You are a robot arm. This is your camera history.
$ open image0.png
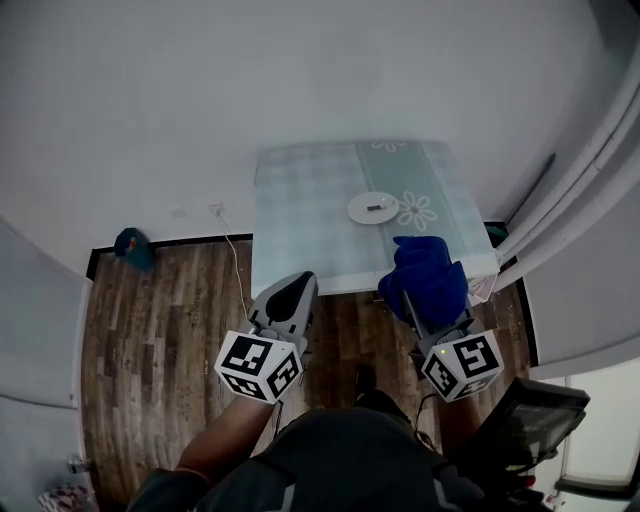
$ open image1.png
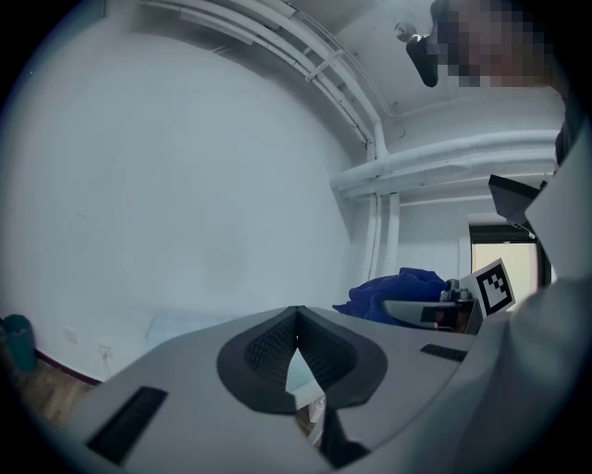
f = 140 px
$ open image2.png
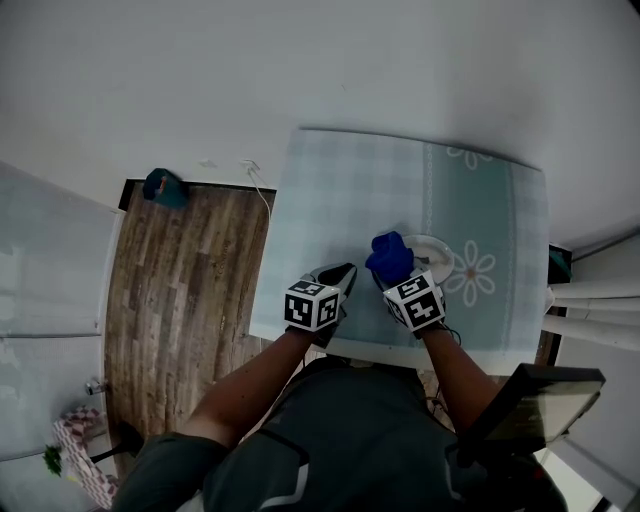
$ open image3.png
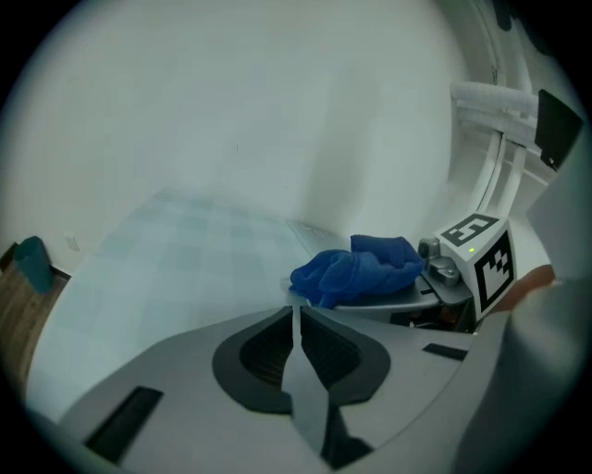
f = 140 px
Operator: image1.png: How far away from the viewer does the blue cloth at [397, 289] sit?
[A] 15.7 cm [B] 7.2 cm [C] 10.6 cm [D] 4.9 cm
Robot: A
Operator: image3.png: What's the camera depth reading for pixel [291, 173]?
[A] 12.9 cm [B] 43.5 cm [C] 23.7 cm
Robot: B
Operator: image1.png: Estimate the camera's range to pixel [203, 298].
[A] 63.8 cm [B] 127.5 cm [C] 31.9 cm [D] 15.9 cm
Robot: A
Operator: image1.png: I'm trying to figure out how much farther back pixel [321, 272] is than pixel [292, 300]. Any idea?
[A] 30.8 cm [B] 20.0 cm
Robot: B
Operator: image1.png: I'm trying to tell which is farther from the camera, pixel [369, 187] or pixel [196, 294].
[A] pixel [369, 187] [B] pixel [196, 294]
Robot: A
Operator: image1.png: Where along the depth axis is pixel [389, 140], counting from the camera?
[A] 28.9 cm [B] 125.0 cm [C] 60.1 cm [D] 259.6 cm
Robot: B
